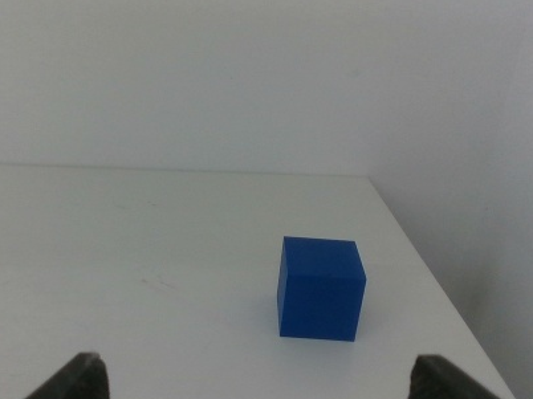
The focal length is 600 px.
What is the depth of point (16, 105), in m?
0.606
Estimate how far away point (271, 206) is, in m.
0.579
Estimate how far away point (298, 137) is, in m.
0.636
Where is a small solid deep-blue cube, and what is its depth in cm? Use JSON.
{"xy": [324, 277], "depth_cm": 36.8}
